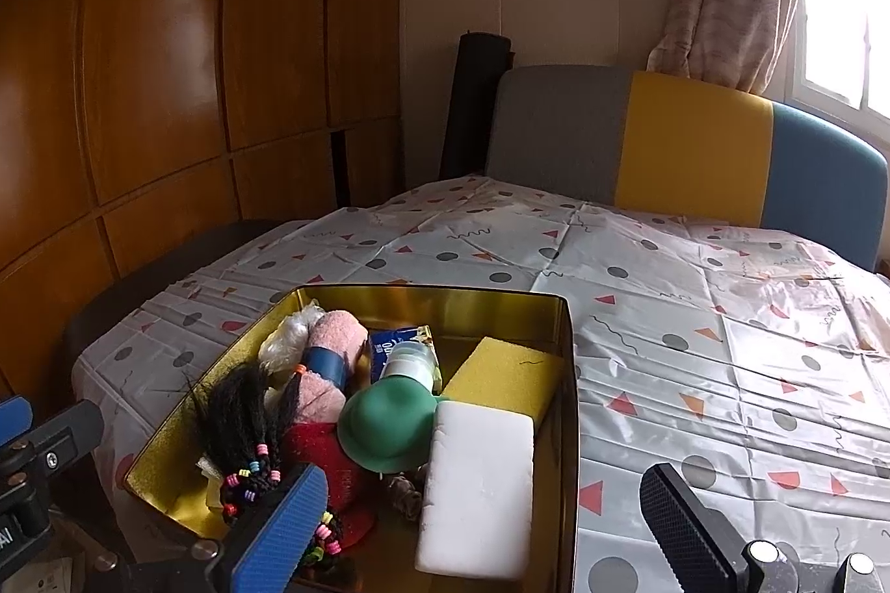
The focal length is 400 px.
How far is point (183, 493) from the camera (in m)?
0.223
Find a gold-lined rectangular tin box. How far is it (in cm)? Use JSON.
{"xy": [389, 584], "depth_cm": 19.2}
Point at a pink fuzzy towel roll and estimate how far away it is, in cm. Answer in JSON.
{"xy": [339, 332], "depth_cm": 31.4}
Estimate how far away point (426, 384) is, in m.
0.250
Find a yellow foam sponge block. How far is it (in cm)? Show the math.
Location: (505, 377)
Endpoints: (462, 363), (552, 394)
Apparent size = sqrt((552 - 462)**2 + (394 - 363)**2) = 95 px
True size ~ 7.0 cm
Depth = focal length * true size / apparent size = 400 * 7.0 / 95 = 29.5 cm
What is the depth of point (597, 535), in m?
0.219
